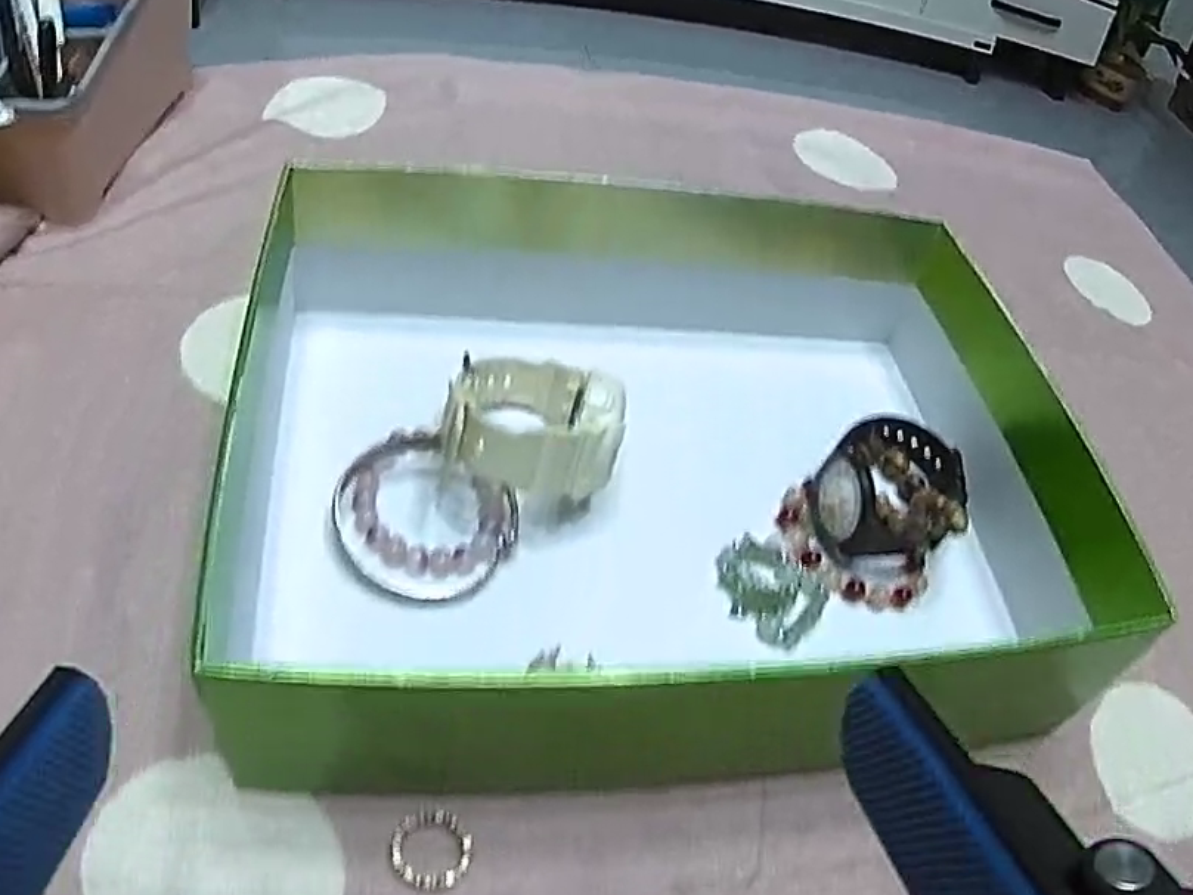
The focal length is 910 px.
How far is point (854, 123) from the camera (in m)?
0.564
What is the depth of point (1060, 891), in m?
0.061
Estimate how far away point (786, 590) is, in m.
0.291
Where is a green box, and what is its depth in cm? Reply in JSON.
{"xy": [296, 728], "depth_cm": 19.9}
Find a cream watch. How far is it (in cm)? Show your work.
Location: (549, 448)
Edges: (444, 412), (618, 448)
Span in the image = √((618 − 444)² + (448 − 412)²) = 178 px
True span ≈ 5.6 cm
Depth = focal length × true span ÷ span in the image = 910 × 5.6 ÷ 178 = 28.6 cm
